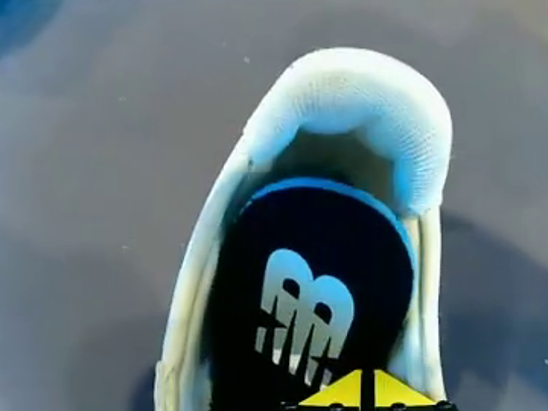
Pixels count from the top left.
From the camera's viewpoint, the farther of the surface at (218, 14) and the surface at (143, 387) is the surface at (218, 14).
Looking at the insole located at (309, 308) and the surface at (200, 29), the one further back is the surface at (200, 29).
The scene depth at the surface at (149, 181) is 17.5 cm.
As for the surface at (119, 391) and the surface at (157, 67), the farther away is the surface at (157, 67).
In camera coordinates, the surface at (139, 156) has a depth of 17.8 cm.
